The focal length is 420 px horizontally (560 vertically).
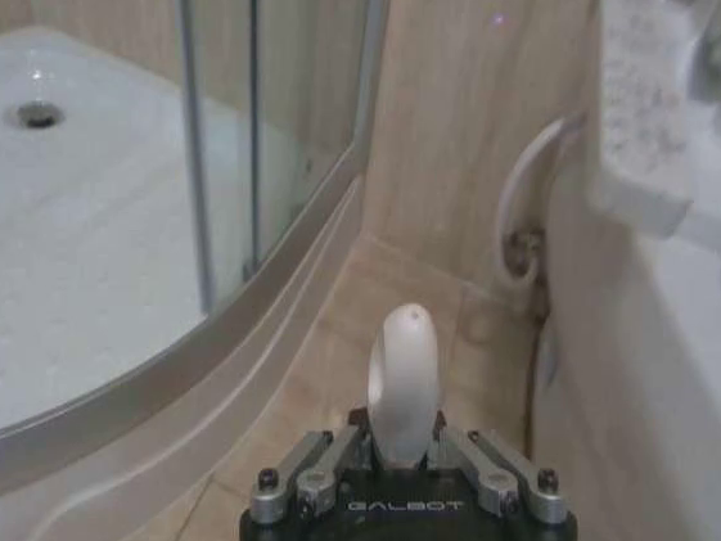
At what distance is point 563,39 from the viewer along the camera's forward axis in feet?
2.223

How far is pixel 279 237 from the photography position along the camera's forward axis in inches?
27.12

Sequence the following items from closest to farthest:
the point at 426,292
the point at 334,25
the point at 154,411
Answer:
1. the point at 154,411
2. the point at 334,25
3. the point at 426,292

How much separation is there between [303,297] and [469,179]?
379 mm

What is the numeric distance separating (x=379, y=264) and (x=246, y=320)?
403 mm

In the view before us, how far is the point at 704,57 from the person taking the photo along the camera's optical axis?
0.374 metres

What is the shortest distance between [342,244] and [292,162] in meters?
0.243

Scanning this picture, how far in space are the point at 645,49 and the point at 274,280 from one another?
528 mm

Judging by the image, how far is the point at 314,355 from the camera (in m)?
0.739

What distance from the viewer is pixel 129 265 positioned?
28.19 inches

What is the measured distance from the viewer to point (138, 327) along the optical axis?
2.088 feet

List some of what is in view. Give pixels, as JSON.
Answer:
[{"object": "brush", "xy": [402, 382]}]

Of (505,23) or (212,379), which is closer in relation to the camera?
(212,379)

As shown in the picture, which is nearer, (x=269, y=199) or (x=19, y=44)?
(x=269, y=199)

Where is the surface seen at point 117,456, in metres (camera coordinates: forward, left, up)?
(0.450, 0.262, -0.151)

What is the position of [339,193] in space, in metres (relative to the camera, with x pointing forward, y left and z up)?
(0.861, 0.044, 0.117)

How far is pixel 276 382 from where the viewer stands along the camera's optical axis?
665mm

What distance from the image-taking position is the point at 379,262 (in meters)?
0.952
